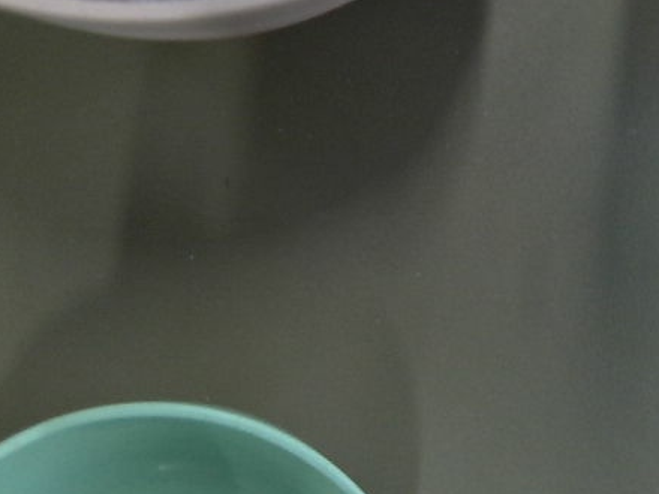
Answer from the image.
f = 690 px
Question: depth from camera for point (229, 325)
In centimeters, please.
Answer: Roughly 22.1 centimeters.

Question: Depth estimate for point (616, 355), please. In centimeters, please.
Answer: Roughly 22.4 centimeters.

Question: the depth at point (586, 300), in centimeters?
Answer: The depth is 22.4 centimeters.

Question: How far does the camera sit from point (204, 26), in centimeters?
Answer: Looks like 13.1 centimeters.

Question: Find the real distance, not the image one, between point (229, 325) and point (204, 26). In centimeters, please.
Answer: Approximately 11.2 centimeters.

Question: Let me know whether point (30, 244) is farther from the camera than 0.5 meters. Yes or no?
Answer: No

